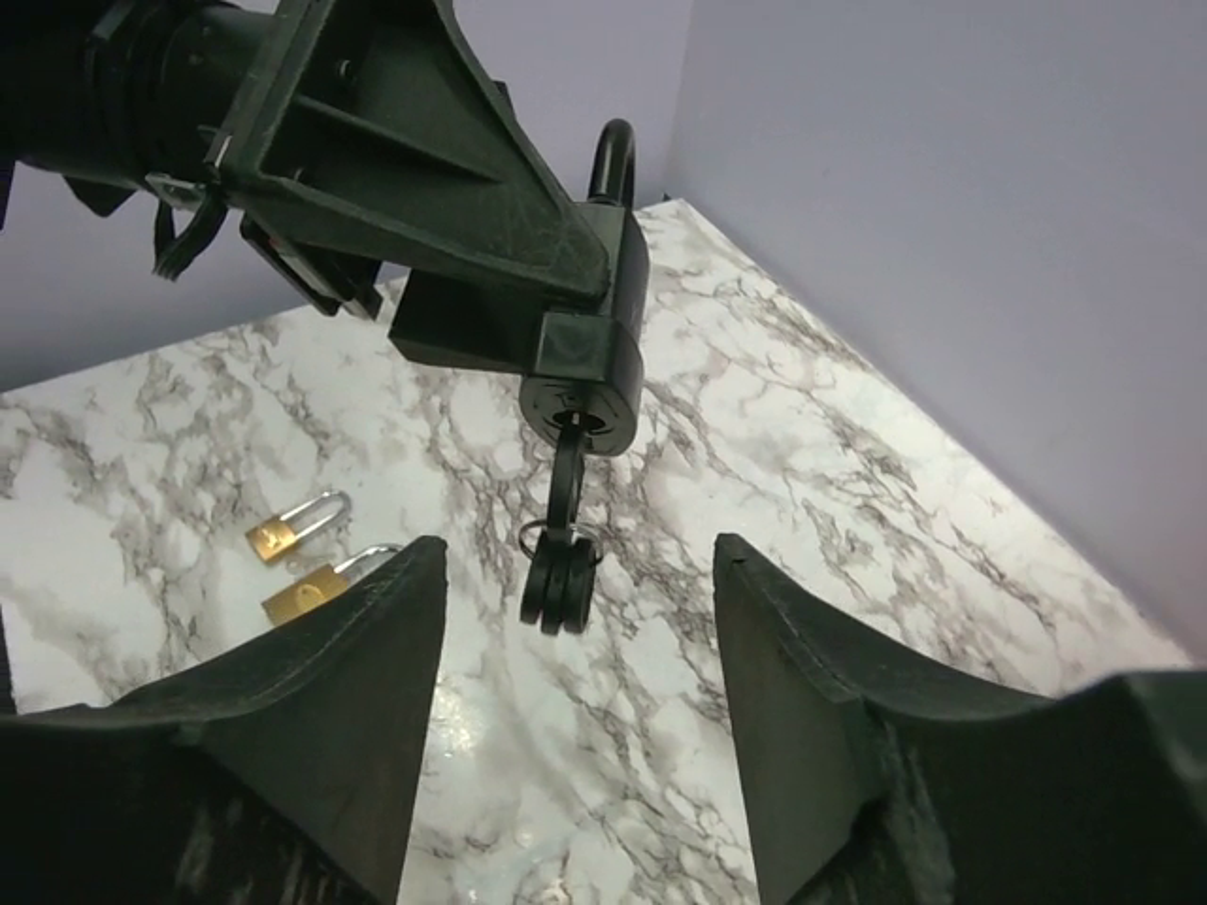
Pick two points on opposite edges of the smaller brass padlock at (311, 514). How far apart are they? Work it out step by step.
True span ~ 7.3 cm
Edge pixels: (255, 548), (346, 494)
Span in the image = sqrt((346 - 255)**2 + (548 - 494)**2) = 106 px
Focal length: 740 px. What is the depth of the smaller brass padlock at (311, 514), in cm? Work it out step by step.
Distance from the camera = focal length * true span / span in the image = 740 * 7.3 / 106 = 51.0 cm
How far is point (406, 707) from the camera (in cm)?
11.7
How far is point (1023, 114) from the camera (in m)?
0.518
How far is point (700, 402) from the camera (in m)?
0.656
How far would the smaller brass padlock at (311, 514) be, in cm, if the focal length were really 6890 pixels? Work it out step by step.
Distance from the camera = focal length * true span / span in the image = 6890 * 7.3 / 106 = 474.5 cm
